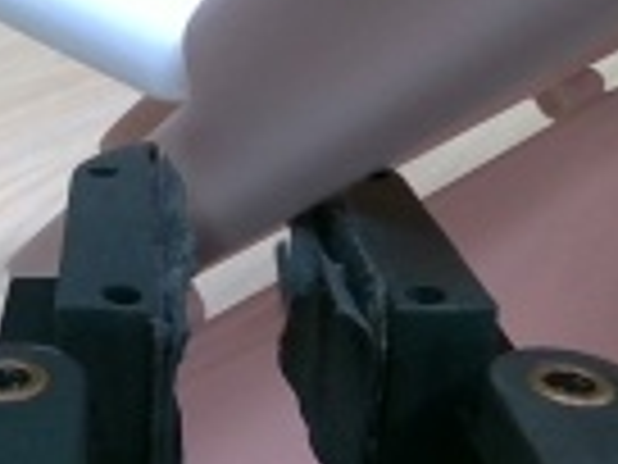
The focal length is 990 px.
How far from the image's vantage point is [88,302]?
7.6 cm

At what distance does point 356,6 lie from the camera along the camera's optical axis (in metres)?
0.086

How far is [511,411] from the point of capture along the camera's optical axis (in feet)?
0.235

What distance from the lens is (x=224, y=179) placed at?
0.325 ft

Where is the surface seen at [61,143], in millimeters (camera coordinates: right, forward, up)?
(-107, 413, 38)

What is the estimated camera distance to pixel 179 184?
0.330 ft

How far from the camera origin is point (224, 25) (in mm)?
95

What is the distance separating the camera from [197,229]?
105mm

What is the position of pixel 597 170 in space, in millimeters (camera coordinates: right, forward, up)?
(82, 305, 18)

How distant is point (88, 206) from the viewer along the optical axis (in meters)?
0.091

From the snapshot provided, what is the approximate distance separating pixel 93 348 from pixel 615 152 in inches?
9.92

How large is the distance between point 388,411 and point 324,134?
0.027 metres

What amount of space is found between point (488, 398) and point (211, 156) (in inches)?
1.51

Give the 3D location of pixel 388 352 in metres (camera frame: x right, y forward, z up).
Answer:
(0.006, 0.079, -0.009)

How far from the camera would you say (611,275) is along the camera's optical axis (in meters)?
0.326
